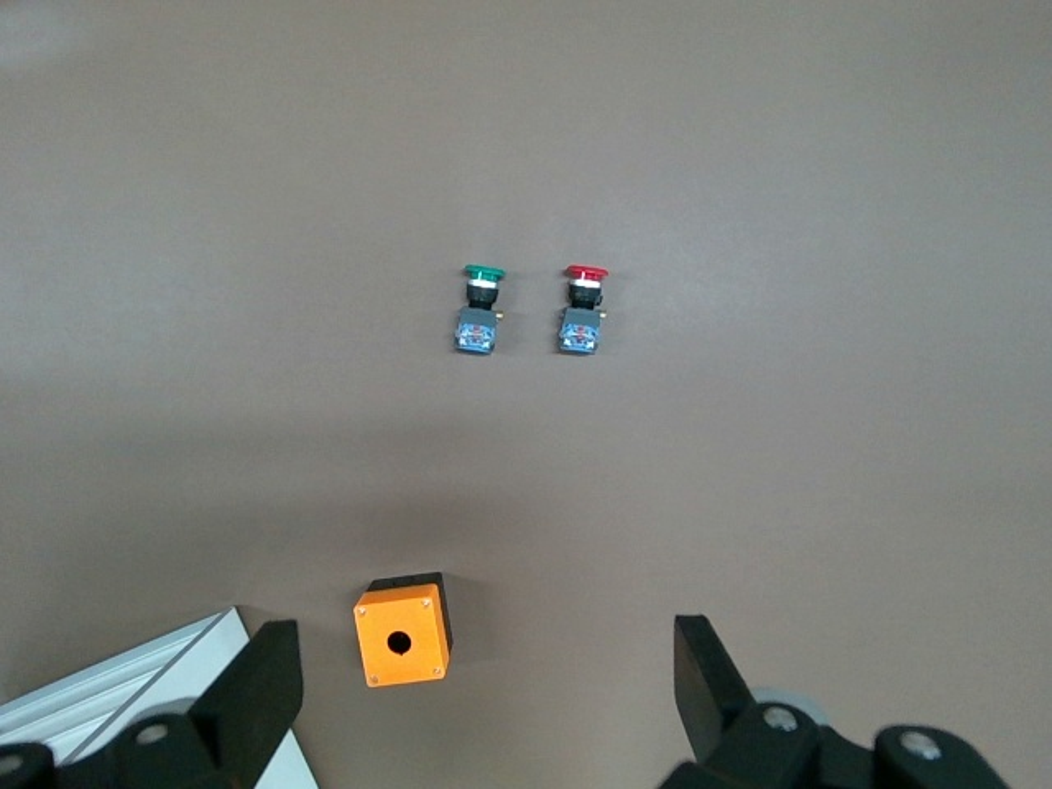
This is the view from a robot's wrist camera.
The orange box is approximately 3.2 in in width.
